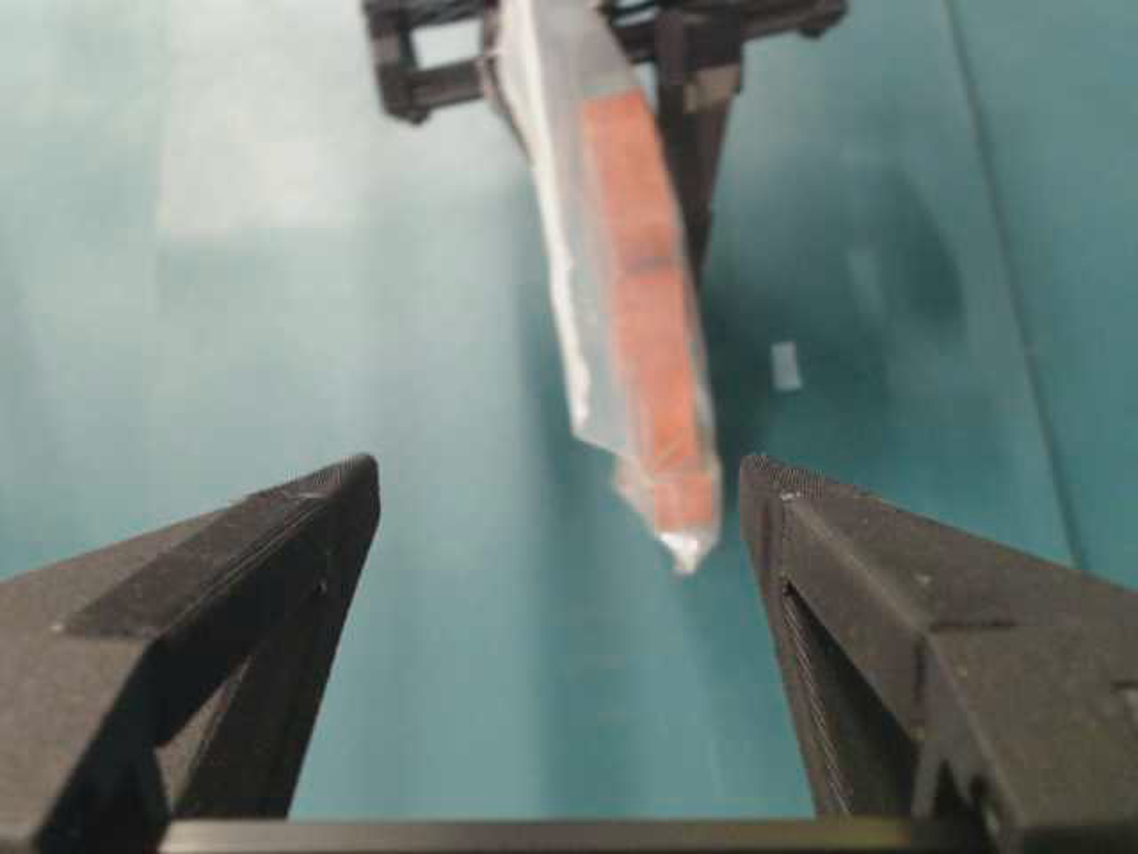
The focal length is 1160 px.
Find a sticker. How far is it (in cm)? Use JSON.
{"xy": [786, 367], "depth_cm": 42.6}
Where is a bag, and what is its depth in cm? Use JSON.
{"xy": [625, 269], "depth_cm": 33.4}
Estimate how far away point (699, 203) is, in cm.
36.7
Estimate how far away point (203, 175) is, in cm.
48.5
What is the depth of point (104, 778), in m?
0.09
